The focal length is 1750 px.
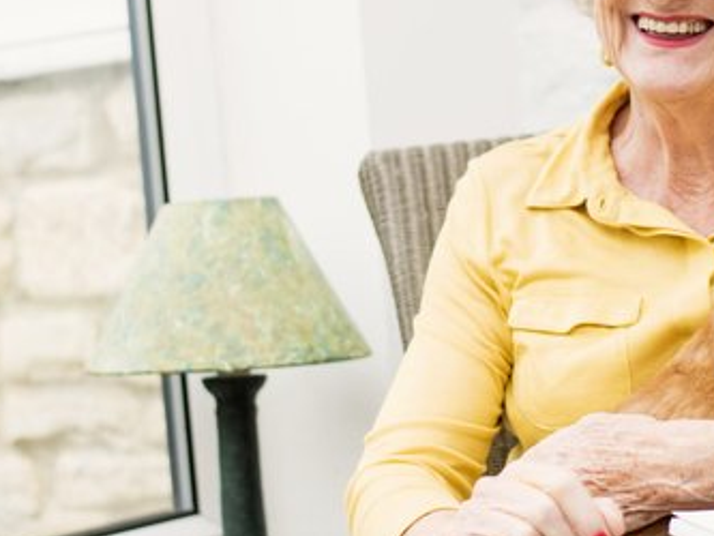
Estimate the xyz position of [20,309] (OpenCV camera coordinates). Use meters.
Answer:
(-0.50, 0.06, 2.65)

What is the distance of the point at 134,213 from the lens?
275 cm

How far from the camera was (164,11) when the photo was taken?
2713 millimetres

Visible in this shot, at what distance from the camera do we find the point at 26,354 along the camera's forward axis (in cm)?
265

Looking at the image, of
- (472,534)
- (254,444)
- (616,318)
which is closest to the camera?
(472,534)

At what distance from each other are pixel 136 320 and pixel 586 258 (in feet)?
2.48

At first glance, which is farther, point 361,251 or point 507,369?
point 361,251

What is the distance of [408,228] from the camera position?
2.16 metres

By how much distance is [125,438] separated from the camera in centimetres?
273

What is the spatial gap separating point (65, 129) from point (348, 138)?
443 millimetres

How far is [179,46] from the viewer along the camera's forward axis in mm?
2722

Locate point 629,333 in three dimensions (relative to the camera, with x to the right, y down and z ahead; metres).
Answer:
(0.26, 0.06, 1.68)

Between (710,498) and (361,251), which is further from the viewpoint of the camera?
(361,251)

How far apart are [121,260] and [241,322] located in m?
0.51

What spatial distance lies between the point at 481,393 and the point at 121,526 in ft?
3.47

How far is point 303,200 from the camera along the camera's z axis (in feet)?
8.71

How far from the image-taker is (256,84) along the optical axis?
270cm

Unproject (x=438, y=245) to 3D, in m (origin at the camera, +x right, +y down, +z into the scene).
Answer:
(0.09, -0.02, 1.87)

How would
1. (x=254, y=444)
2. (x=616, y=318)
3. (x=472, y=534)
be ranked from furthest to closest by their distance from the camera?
(x=254, y=444) → (x=616, y=318) → (x=472, y=534)

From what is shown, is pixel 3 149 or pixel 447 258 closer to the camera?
pixel 447 258

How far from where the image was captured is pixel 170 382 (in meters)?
2.74

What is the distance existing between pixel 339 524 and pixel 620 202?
3.49ft

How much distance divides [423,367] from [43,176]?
3.59ft
